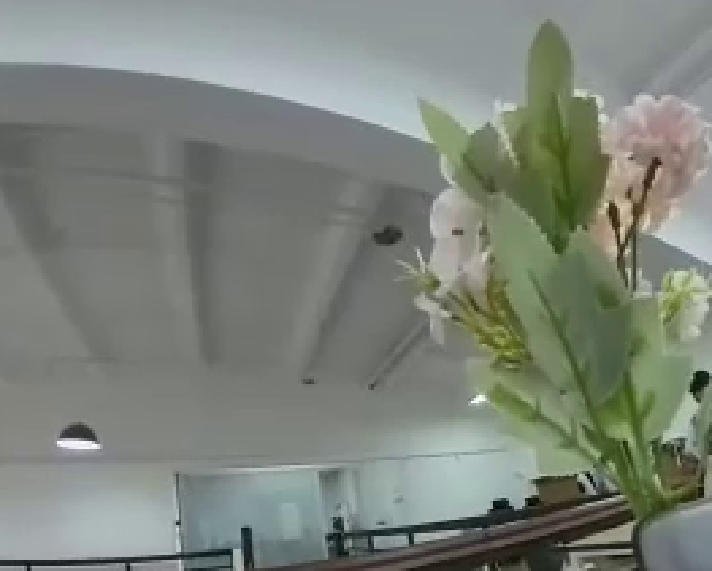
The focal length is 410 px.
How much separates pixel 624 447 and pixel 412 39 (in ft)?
7.149

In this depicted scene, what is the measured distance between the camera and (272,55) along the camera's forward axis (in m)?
1.501

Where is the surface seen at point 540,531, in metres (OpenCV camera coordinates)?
(0.416, 0.610, 0.815)

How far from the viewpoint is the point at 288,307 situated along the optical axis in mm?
5139

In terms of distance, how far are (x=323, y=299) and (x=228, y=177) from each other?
1915mm

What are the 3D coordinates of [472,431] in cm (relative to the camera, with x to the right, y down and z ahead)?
(179.7, 238.3, 626.3)

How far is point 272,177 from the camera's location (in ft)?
11.399

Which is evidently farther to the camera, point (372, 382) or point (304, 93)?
point (372, 382)

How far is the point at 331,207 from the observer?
3.755m

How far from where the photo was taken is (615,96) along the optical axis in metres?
2.612

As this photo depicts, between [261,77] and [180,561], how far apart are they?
6.678 meters

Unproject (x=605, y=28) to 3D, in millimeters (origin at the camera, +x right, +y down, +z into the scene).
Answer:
(1543, -1968, 2452)

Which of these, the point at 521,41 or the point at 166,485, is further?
the point at 166,485

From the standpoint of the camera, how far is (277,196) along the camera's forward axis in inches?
144.68

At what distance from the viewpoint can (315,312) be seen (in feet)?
17.134

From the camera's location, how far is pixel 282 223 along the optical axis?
398.2 cm

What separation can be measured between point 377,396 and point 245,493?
273.2 cm

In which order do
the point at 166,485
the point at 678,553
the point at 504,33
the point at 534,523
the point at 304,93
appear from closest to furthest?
the point at 678,553, the point at 534,523, the point at 304,93, the point at 504,33, the point at 166,485

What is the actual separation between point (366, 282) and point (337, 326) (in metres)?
0.996

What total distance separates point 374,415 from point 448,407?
3.959 feet

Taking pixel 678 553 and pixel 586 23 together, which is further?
pixel 586 23

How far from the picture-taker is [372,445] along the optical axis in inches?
245.74

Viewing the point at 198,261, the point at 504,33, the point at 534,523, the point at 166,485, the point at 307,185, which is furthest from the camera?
the point at 166,485
